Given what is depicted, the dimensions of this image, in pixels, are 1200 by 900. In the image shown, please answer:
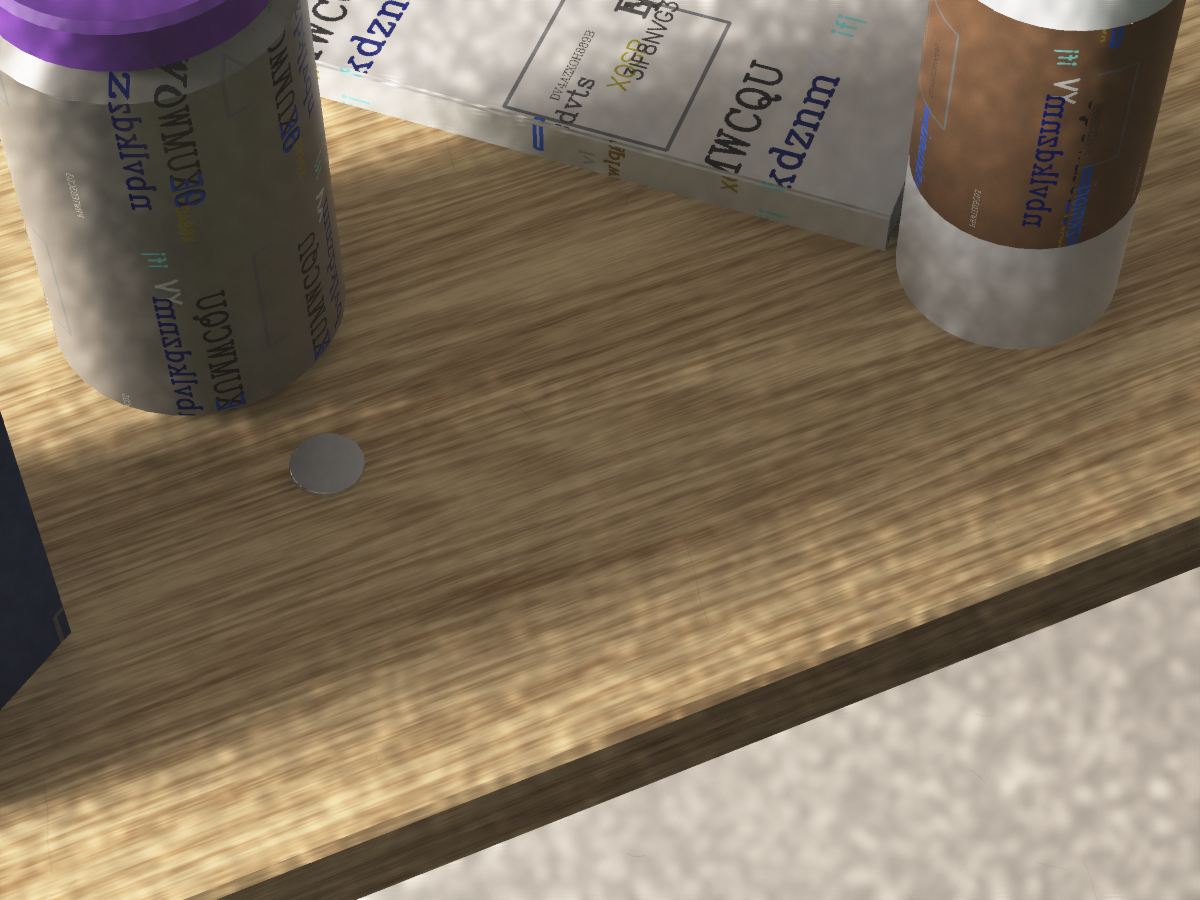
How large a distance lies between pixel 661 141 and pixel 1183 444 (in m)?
0.164

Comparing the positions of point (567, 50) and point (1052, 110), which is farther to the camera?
point (567, 50)

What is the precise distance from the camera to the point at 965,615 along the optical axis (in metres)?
0.625

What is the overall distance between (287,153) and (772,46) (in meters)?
0.177

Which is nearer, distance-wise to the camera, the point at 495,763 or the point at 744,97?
the point at 495,763

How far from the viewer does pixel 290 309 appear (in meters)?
0.635

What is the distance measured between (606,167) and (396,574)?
14.4 centimetres

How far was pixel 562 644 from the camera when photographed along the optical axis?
0.613 meters

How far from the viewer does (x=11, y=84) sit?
566 millimetres

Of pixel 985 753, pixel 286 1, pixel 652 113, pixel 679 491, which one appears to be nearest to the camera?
pixel 286 1

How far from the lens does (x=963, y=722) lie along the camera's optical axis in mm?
1526

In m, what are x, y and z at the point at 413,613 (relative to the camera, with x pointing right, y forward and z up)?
(-0.046, 0.619, -0.040)

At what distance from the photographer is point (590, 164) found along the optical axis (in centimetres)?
70.5

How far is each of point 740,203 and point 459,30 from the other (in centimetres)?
9.8

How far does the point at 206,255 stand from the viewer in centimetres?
60.2

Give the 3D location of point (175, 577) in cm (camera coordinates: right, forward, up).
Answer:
(-10.5, 62.6, -3.2)

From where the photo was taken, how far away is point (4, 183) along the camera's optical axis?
2.315ft

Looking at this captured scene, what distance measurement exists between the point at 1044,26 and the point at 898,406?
4.71 inches

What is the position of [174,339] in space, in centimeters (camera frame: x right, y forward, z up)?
(-10.5, 62.4, 2.7)

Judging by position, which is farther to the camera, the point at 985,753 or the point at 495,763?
the point at 985,753

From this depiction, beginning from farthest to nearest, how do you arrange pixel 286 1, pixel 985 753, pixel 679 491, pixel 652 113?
pixel 985 753 > pixel 652 113 > pixel 679 491 > pixel 286 1

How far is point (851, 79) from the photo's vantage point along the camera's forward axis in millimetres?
709

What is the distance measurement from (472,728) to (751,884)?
89.1 centimetres
